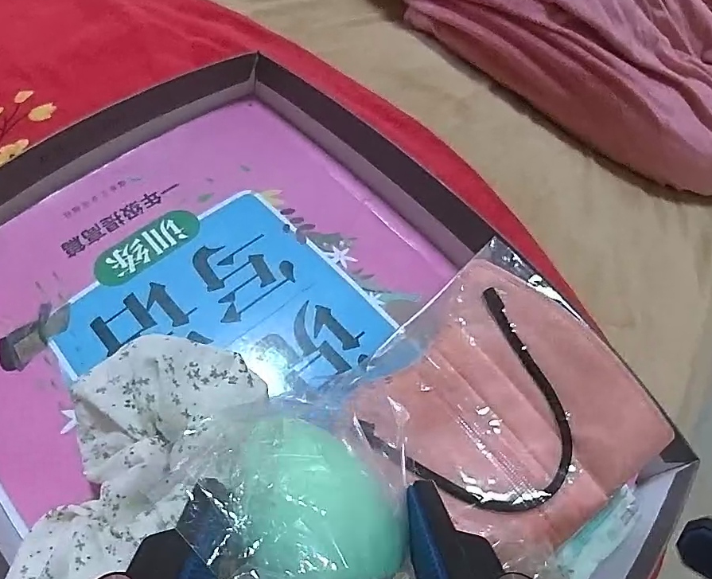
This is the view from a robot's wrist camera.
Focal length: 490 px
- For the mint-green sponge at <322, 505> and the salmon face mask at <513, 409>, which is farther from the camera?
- The salmon face mask is more distant.
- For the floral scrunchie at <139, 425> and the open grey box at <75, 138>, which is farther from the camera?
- The open grey box is more distant.
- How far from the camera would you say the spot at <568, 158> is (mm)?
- The depth is 323 mm.
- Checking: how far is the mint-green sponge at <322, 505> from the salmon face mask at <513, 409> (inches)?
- It comes to 3.0 in.
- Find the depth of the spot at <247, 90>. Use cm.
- 25.6 cm or so.
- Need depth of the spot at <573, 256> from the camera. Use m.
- 0.268 m from the camera.
